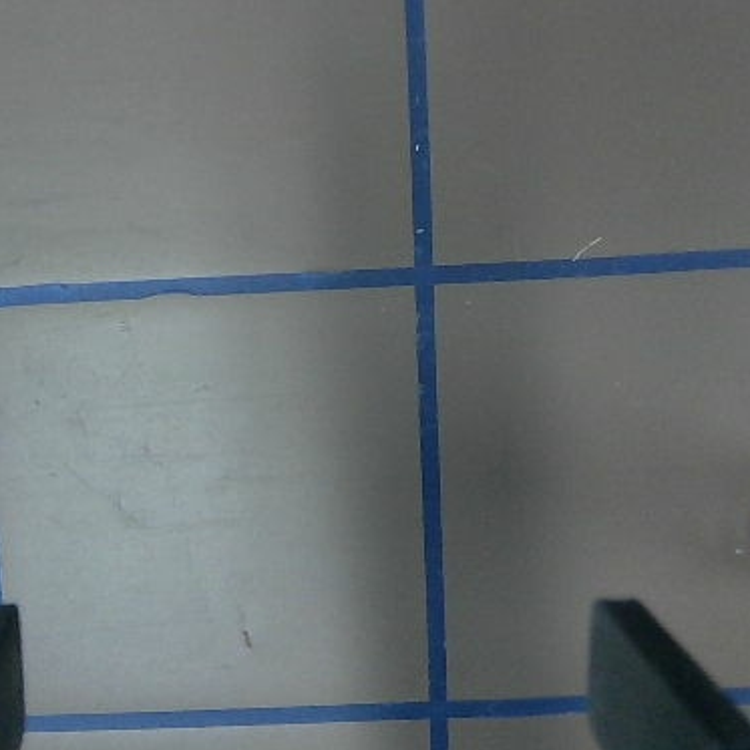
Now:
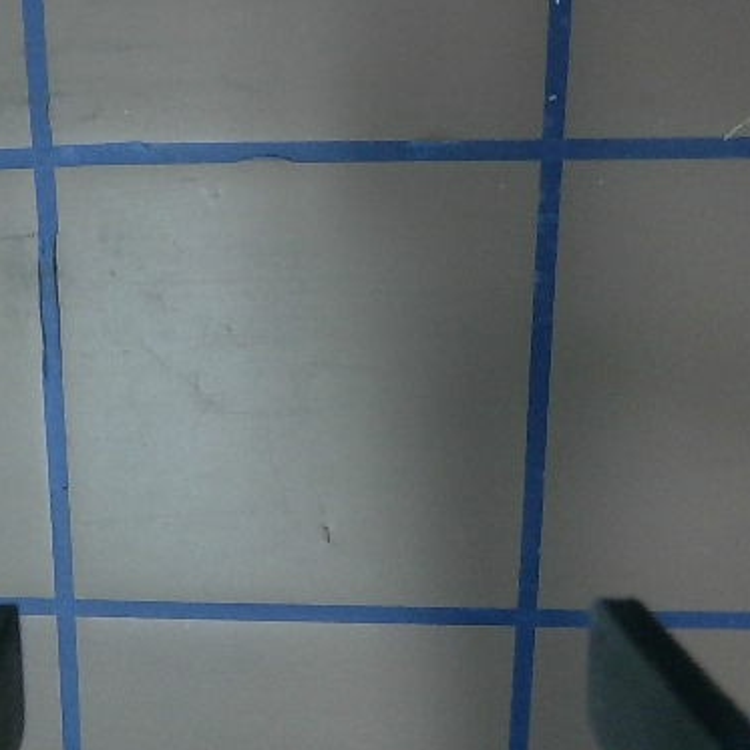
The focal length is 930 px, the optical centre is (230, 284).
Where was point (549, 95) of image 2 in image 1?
[417, 228]
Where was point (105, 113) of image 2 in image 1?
[26, 259]
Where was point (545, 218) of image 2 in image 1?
[423, 336]
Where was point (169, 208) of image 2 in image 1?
[87, 341]
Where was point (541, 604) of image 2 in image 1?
[451, 696]
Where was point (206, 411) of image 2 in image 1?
[128, 527]
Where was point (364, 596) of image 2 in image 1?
[285, 698]
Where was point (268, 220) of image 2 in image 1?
[176, 348]
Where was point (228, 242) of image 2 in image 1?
[141, 370]
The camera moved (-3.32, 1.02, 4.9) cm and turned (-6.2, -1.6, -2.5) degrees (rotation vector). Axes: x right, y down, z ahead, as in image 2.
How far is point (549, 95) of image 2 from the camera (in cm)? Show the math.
Same point in image 1: (417, 228)
Lens distortion: small
Corrected for the turn = (417, 228) rotated by (6.2, 1.6, 2.5) degrees = (451, 134)
Disparity in x = 451 − 549 = -98 px
Pixels from centre = 451 − 230 = 221 px
Depth = (focal length × move right − pixels from centre × move ahead) ÷ disparity = (930 × (-3.32) − 221 × 4.9) ÷ (-98) = (-3087.6 − 1082.9) ÷ (-98) = -4170.5 ÷ (-98) = 42.6 cm
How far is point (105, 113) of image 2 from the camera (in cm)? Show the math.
Same point in image 1: (26, 259)
Lens distortion: small
Corrected for the turn = (26, 259) rotated by (6.2, 1.6, 2.5) degrees = (55, 150)
Disparity in x = 55 − 105 = -50 px
Pixels from centre = 55 − 230 = -175 px
Depth = (focal length × move right − pixels from centre × move ahead) ÷ disparity = (930 × (-3.32) − (-175) × 4.9) ÷ (-50) = (-3087.6 − (-857.5)) ÷ (-50) = -2230.1 ÷ (-50) = 44.6 cm
